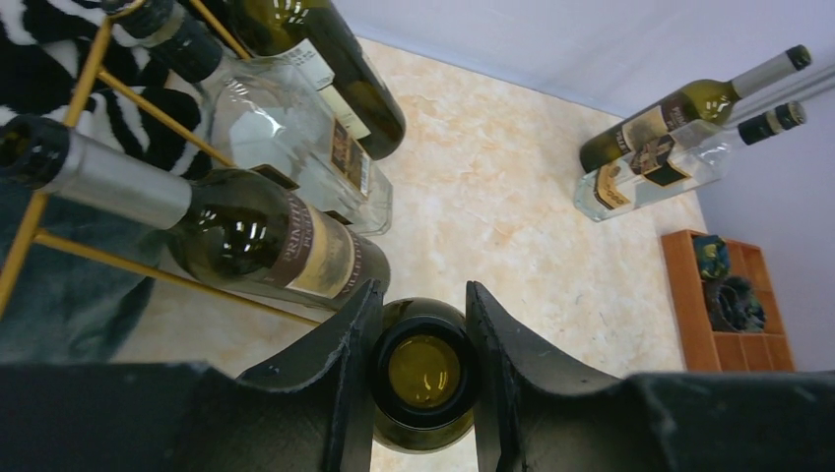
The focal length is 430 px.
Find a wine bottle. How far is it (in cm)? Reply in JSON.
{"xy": [705, 98], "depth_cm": 53.7}
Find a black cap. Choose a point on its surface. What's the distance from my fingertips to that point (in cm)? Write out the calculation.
Where the fingertips would meet: at (424, 291), depth ≈ 14.9 cm
Black cap: at (32, 135), depth ≈ 15.5 cm
Ahead = object depth - fingertip depth = 15.5 - 14.9 = 0.6 cm
Right of the fingertips ≈ -14.5 cm
Down from the fingertips ≈ -5.7 cm
Total distance = sqrt(ahead^2 + right^2 + down^2) = sqrt(0.6^2 + (-14.5)^2 + (-5.7)^2) = 15.6 cm
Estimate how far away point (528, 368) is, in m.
0.075
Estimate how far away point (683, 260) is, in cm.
71.2
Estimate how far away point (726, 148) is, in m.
0.494
